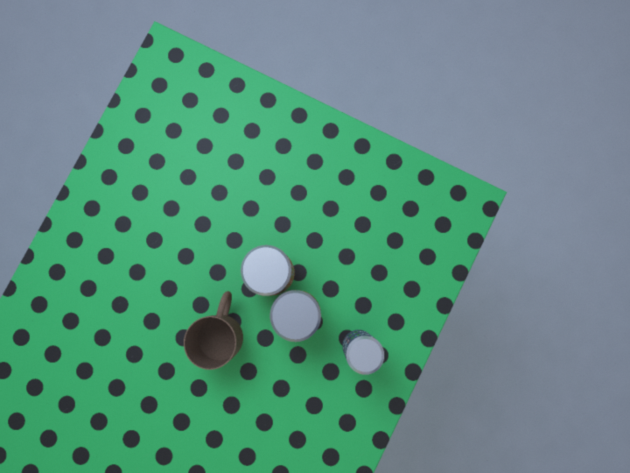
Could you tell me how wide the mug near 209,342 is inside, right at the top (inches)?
2.9 in

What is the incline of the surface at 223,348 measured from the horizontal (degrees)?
0°

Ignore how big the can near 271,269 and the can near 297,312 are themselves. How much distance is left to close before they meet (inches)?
0.2 in

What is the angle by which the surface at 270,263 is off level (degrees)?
0°

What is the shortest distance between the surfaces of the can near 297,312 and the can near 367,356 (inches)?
1.9 in

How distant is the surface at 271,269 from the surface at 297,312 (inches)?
2.8 in

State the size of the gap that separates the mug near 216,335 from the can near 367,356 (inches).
6.3 in

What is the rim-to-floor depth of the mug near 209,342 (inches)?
3.3 in

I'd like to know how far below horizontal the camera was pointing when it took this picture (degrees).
84°

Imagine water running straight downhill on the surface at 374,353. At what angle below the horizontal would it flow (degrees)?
0°

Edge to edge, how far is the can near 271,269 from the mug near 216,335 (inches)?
1.2 in

